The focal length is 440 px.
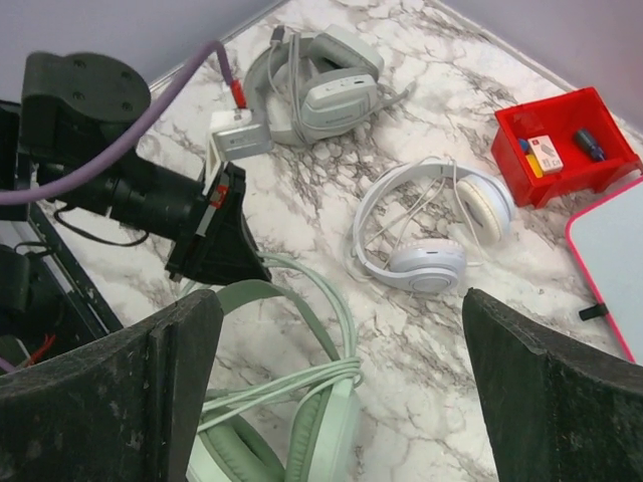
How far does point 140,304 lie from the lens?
59.0 cm

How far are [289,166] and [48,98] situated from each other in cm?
39.7

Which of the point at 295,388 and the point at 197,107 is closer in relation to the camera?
the point at 295,388

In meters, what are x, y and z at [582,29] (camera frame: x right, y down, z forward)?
(0.369, -0.300, 0.586)

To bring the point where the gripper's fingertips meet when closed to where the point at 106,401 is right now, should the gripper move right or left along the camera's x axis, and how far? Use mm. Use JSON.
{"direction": "left", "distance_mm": 47}

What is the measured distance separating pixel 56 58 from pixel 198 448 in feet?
0.946

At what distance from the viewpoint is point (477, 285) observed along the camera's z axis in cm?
54.1

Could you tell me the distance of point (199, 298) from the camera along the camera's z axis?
0.136 meters

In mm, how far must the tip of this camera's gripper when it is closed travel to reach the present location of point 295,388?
242

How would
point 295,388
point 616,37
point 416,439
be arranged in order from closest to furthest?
point 295,388 < point 416,439 < point 616,37

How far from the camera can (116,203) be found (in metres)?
0.345

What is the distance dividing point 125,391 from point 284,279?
487 millimetres

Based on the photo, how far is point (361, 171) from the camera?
0.631 m

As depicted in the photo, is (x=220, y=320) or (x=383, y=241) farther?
(x=383, y=241)

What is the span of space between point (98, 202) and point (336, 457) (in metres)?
0.266

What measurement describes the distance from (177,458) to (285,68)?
2.102 feet

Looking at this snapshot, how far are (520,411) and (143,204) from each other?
1.052 ft

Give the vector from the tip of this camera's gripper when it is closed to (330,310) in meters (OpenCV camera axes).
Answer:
(0.005, 0.068, 0.403)

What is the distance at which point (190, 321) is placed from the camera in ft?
0.411

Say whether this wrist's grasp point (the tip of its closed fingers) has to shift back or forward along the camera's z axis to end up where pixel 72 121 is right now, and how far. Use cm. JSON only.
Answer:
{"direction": "forward", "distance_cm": 13.4}

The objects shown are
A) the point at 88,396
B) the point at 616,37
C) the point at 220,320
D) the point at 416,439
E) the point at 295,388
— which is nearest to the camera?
the point at 88,396

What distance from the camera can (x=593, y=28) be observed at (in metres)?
0.572

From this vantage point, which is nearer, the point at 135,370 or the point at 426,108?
the point at 135,370

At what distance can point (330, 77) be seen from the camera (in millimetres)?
583

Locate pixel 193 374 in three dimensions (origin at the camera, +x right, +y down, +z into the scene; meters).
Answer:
(-0.037, 0.038, 0.128)

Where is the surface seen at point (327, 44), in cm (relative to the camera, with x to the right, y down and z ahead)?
(0.8, -27.2, 60.4)

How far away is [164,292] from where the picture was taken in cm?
59.3
